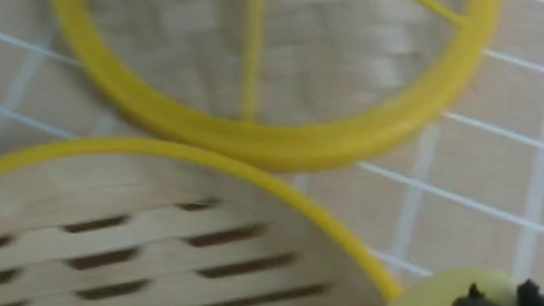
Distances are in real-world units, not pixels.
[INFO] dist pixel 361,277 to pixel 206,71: 12.4 centimetres
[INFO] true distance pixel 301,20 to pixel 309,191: 8.0 centimetres
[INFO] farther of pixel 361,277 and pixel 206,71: pixel 206,71
